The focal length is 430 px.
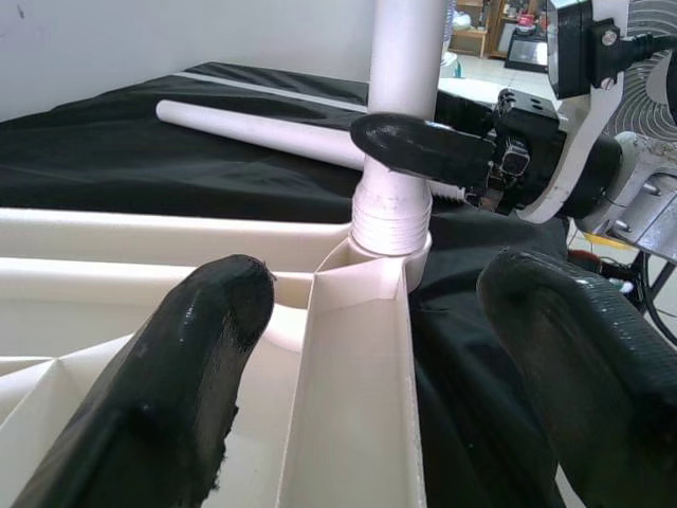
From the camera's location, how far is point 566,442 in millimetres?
72

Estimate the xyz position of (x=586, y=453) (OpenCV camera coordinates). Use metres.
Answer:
(0.039, 0.031, 0.067)

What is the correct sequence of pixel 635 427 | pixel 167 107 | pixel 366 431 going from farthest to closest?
1. pixel 167 107
2. pixel 366 431
3. pixel 635 427

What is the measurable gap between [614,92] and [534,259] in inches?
5.72

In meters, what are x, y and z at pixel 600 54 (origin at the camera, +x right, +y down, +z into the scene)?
(0.108, -0.083, 0.175)

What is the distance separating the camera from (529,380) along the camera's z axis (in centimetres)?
8.4

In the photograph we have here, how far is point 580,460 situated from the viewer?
0.224 ft

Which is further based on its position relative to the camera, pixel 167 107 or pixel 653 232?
pixel 167 107

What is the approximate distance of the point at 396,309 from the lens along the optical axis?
25.8 centimetres

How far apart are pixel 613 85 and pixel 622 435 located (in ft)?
0.570

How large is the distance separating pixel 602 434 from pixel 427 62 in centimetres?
18.4

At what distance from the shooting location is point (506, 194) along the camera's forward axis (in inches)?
8.94

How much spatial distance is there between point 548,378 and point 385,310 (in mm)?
185

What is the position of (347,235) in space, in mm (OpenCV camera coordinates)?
(6, -14, 290)

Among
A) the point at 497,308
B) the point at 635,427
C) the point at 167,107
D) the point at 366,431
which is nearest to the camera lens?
the point at 635,427

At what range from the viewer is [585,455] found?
0.067 m

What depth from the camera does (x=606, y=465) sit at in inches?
2.50

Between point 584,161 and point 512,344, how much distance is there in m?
0.154

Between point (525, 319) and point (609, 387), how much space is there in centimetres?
2.2

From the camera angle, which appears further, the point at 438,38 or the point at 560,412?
the point at 438,38

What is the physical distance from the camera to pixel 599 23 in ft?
0.566

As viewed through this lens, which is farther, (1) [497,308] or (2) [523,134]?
(2) [523,134]

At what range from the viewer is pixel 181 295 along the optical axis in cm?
7.2
